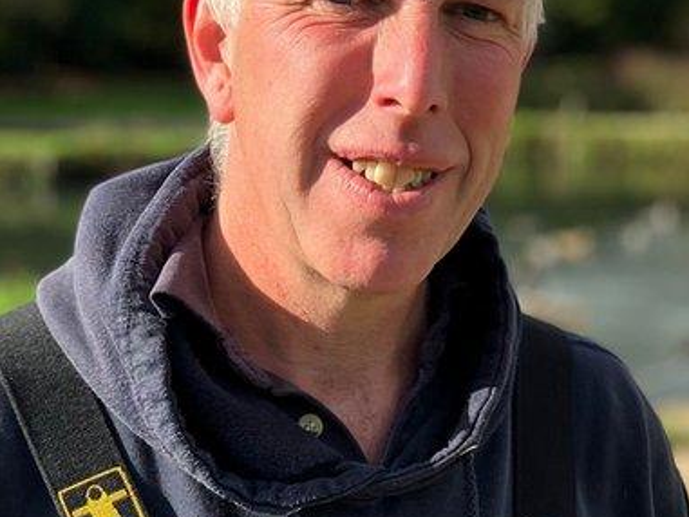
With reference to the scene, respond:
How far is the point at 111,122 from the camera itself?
29.9 m

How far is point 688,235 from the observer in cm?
1833

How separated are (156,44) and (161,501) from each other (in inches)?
1467

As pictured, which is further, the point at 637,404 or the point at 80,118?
the point at 80,118

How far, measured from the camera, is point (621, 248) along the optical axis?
16.8m

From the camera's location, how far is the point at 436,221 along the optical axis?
1.32 meters

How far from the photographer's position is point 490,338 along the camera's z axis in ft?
4.75

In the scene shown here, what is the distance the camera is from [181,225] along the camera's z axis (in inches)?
57.2

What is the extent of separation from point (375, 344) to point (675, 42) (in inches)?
1633

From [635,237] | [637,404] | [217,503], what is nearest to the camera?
[217,503]

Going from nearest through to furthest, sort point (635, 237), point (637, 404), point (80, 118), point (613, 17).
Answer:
1. point (637, 404)
2. point (635, 237)
3. point (80, 118)
4. point (613, 17)

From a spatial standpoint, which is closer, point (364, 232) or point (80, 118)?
point (364, 232)

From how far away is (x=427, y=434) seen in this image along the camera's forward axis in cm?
137

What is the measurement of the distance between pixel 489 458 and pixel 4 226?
57.8 feet

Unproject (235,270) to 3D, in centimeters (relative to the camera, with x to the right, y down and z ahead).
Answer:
(-10, 1, 141)

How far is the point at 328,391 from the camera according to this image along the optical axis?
1400mm

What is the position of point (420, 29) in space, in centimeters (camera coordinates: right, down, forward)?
(6, -19, 126)

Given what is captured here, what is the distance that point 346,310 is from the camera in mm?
1355

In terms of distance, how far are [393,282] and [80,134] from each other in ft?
77.6

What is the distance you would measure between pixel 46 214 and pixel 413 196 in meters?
18.9

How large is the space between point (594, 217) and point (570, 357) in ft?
63.6

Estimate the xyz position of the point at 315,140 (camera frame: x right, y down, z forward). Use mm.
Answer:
(-24, -98, 1296)

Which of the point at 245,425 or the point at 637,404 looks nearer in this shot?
the point at 245,425
